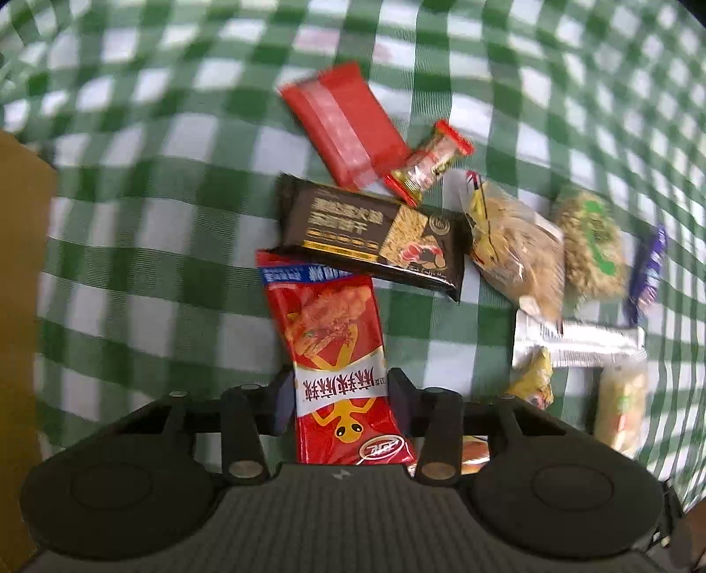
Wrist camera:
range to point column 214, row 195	16.4 cm
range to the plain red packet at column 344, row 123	16.8 cm
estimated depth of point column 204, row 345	15.6 cm
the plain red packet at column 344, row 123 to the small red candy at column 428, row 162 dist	5.3 cm
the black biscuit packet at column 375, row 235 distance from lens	16.4 cm
